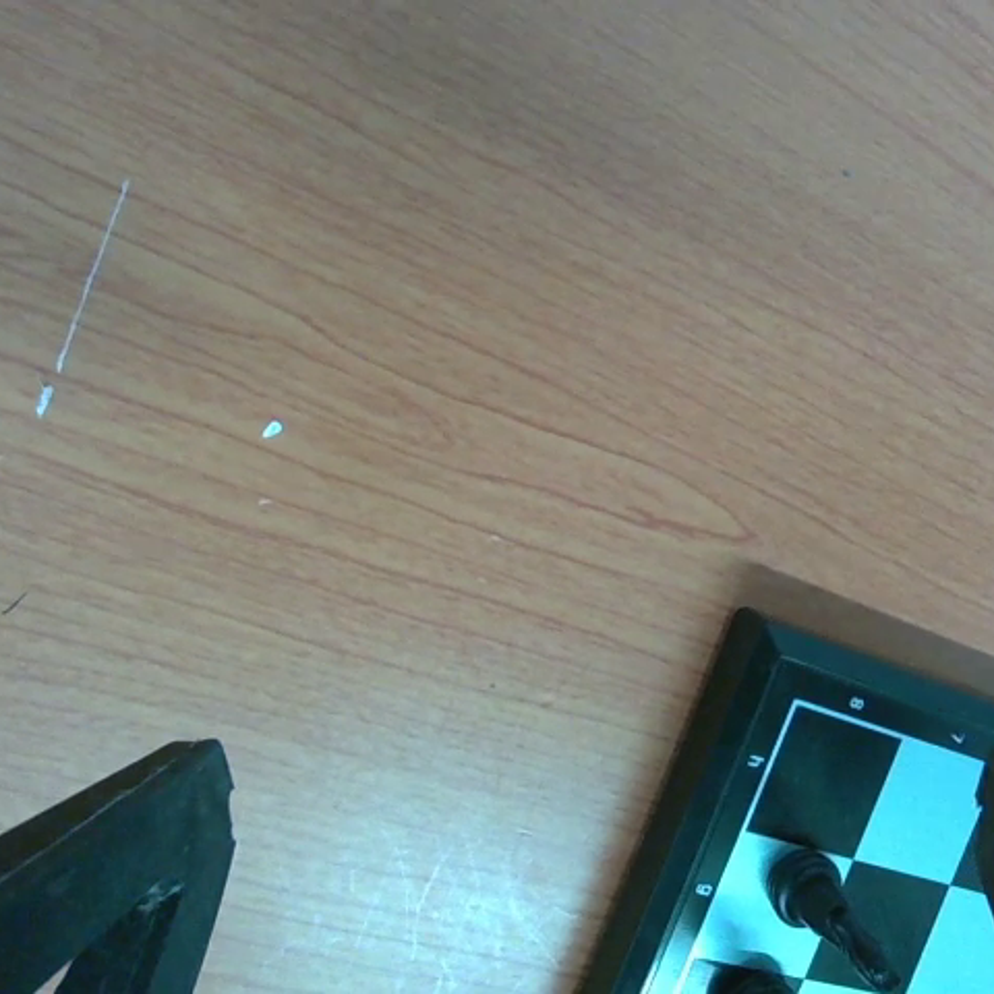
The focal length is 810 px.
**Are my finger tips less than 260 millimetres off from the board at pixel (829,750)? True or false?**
true

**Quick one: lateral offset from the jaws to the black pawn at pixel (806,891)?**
4.5 centimetres right

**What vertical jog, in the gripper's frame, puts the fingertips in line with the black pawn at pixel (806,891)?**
8.4 centimetres down

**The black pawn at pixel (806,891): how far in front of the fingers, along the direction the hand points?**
5.5 centimetres

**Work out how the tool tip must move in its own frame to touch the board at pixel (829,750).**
5.3 centimetres right; 6.1 centimetres down; 7.5 centimetres forward

